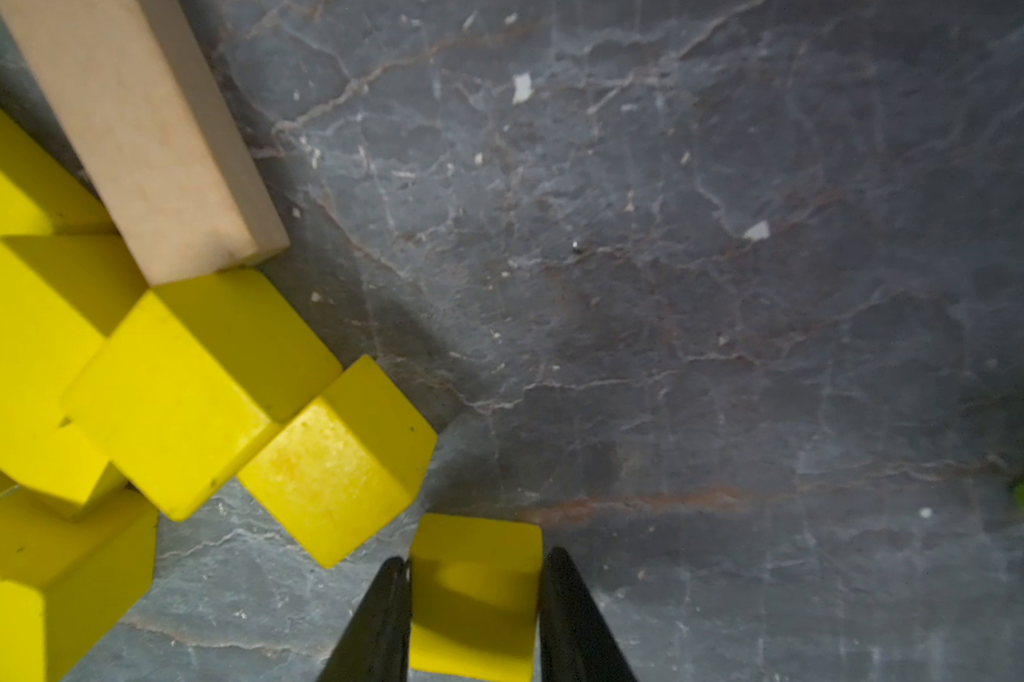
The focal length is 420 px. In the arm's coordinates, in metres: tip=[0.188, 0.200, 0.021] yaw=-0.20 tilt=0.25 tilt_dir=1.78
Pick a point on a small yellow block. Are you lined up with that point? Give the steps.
Small yellow block: pixel (474, 598)
Where the gripper would land: (472, 589)
Gap right in the picture ~ 0.001 m
Gap up in the picture ~ 0.000 m
Picture right, in the arm's axes = (cos(yaw), sin(yaw)) = (cos(-0.20), sin(-0.20)) = (0.980, -0.199)
Picture up, in the arm's axes = (-sin(yaw), cos(yaw)) = (0.199, 0.980)
Move = gap right * picture right + gap up * picture up = 0.001 * (0.980, -0.199) + 0.000 * (0.199, 0.980) = (0.001, 0.000) m
Goal = tip + move = (0.188, 0.200) + (0.001, 0.000) = (0.189, 0.200) m
Distance to move = sqrt(0.001**2 + 0.000**2) = 0.001 m
Lined up (within 0.02 m)? 0.001 < 0.02, so yes
